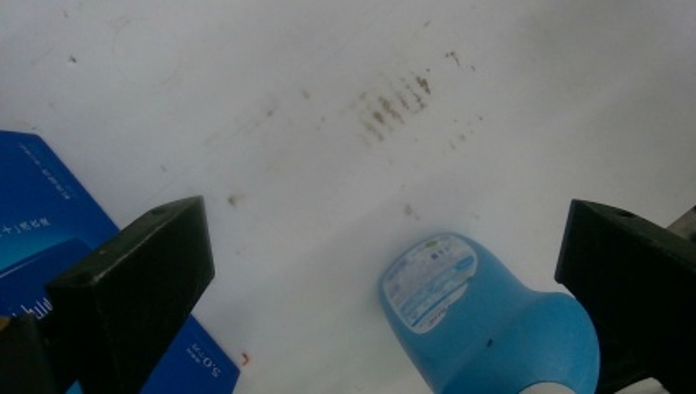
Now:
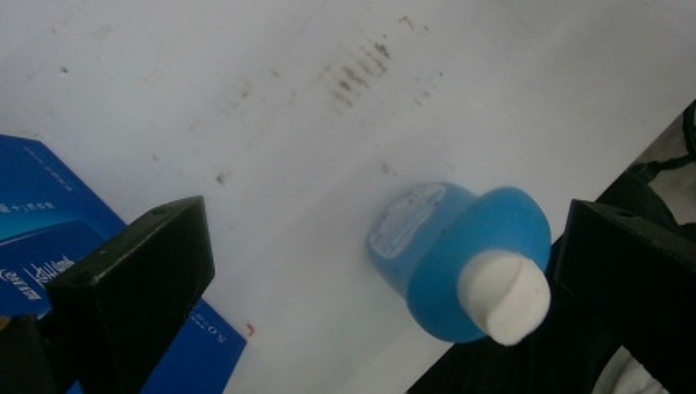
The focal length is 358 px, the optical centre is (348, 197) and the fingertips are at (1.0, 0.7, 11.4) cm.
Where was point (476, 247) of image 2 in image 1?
[529, 375]
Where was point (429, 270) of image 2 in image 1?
[472, 386]
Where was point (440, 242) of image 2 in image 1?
[485, 354]
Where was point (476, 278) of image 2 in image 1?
out of view
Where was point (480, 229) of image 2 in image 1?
[533, 349]
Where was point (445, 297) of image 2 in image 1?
out of view
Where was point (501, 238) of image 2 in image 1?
[556, 368]
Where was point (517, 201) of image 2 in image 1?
[571, 317]
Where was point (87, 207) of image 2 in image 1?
[86, 219]
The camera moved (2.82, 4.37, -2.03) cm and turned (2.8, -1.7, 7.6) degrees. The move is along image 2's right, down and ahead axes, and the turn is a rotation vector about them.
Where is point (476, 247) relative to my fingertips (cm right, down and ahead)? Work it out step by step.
Match in image 1: (529, 375)
Lens distortion: small
Corrected for the turn = (529, 375) rotated by (-2.8, 1.7, -7.6) degrees = (571, 373)
Parallax in y = 373 - 247 = 126 px
Pixels from centre = 373 - 197 = 176 px
Depth = (focal length * move down - pixels from centre * move ahead) / parallax = (358 * 4.37 - 176 * (-2.03)) / 126 = (1564.46 - (-357.28)) / 126 = 1921.74 / 126 = 15.3 cm
Right of the camera = (x - centre x) * depth / focal length = (476 - 348) * 15.3 / 358 = 5.5 cm
Down from the camera = (y - centre y) * depth / focal length = (247 - 197) * 15.3 / 358 = 2.1 cm
From the fingertips = (right, down, depth) - fingertips = (5.5, 2.1, 15.3) - (1.0, 0.7, 11.4) = (4.5, 1.4, 3.9) cm
Would closing now pinch that exact spot? no
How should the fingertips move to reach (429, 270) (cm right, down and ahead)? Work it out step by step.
Match in image 1: (472, 386)
Lens distortion: small
Corrected for the turn = (472, 386) rotated by (-2.8, 1.7, -7.6) degrees = (514, 392)
Parallax in y = 392 - 270 = 122 px
Pixels from centre = 392 - 197 = 195 px
Depth = (focal length * move down - pixels from centre * move ahead) / parallax = (358 * 4.37 - 195 * (-2.03)) / 122 = (1564.46 - (-395.85)) / 122 = 1960.31 / 122 = 16.1 cm
Right of the camera = (x - centre x) * depth / focal length = (429 - 348) * 16.1 / 358 = 3.6 cm
Down from the camera = (y - centre y) * depth / focal length = (270 - 197) * 16.1 / 358 = 3.3 cm
From the fingertips = (right, down, depth) - fingertips = (3.6, 3.3, 16.1) - (1.0, 0.7, 11.4) = (2.6, 2.6, 4.7) cm
Would closing now pinch that exact spot? no
